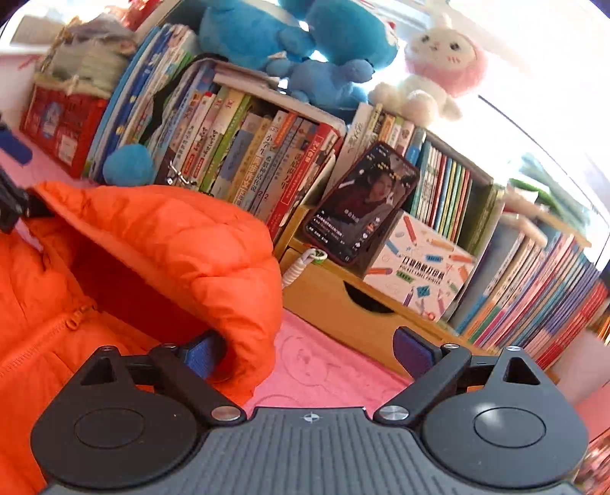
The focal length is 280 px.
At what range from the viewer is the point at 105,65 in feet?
0.91

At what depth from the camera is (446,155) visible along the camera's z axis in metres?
0.35

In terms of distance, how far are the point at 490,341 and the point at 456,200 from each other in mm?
208

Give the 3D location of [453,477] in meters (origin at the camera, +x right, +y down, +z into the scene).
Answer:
(0.025, 0.038, 0.035)

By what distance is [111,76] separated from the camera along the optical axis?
0.990ft

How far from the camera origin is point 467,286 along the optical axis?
1.169 ft

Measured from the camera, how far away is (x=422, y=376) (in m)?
0.07

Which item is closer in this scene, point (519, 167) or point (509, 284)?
point (509, 284)

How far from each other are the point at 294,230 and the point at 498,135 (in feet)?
1.46

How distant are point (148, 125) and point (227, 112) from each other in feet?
0.37

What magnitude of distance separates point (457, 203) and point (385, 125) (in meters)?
0.14

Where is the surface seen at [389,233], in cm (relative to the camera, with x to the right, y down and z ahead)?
(8.9, -3.4, 31.7)

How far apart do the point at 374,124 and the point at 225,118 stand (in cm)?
20.1

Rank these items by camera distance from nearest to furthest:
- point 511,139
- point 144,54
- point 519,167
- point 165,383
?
point 165,383, point 144,54, point 519,167, point 511,139

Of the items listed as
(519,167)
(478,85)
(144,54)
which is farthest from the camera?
(519,167)

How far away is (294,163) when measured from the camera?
1.133 ft

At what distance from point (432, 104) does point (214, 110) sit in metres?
0.30

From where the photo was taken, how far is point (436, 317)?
0.33 m

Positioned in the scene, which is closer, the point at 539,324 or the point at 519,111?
the point at 539,324

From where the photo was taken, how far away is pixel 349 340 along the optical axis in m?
0.34

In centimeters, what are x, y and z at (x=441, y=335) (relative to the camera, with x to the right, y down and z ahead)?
(16.3, 9.1, 32.7)

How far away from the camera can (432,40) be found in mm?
317

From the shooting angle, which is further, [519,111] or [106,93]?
[519,111]
